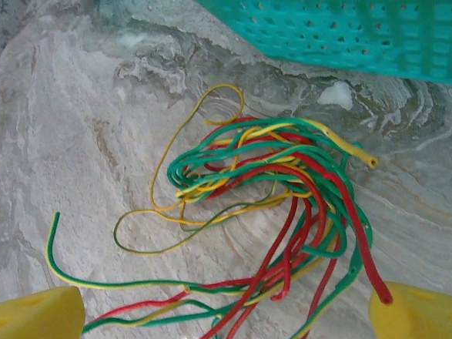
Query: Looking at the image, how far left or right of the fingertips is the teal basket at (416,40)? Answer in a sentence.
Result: The left-right offset of the teal basket at (416,40) with respect to the end effector is 7.7 cm right.
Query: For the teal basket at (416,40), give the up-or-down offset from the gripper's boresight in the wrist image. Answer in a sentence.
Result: The up/down move of the end effector in its own frame that lines it up with the teal basket at (416,40) is 7.4 cm up.
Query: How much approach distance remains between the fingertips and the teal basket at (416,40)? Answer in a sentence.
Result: Ignoring sideways offset, the teal basket at (416,40) is ahead of the fingertips along the gripper's pointing direction by 6.4 cm.
